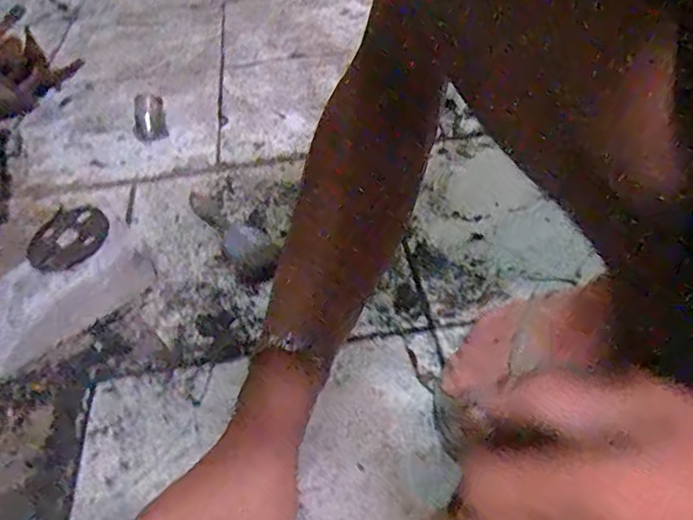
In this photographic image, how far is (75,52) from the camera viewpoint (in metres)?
1.063

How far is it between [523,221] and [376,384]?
0.263 m

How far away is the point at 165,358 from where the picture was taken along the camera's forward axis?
1.767 ft

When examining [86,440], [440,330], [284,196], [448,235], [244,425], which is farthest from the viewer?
[284,196]

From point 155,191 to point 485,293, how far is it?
42.3 centimetres

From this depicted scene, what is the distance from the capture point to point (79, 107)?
0.910 metres

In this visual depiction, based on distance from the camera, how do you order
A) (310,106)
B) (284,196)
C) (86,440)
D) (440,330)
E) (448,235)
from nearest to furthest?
(86,440) → (440,330) → (448,235) → (284,196) → (310,106)

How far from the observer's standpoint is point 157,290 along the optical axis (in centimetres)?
59.9

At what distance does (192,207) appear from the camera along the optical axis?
0.705 metres

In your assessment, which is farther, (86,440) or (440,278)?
(440,278)

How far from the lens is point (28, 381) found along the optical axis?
1.737ft

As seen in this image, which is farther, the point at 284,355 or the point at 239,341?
the point at 239,341

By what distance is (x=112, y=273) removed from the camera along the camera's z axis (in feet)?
1.848

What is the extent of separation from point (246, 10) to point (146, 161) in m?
0.584

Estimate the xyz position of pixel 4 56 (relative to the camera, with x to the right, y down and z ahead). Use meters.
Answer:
(-0.564, -0.335, 0.972)

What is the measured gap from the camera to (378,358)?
52.3 centimetres

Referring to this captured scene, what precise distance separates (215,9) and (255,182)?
663 millimetres

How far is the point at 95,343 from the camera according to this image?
55.8 cm

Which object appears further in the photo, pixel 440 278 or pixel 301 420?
pixel 440 278

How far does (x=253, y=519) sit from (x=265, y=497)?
0.013 m

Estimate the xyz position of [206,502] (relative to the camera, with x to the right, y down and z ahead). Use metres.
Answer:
(-0.080, 0.138, 0.334)

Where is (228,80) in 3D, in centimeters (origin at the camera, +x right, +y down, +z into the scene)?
(-19.1, -29.2, 95.5)

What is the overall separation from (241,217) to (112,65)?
0.523 m
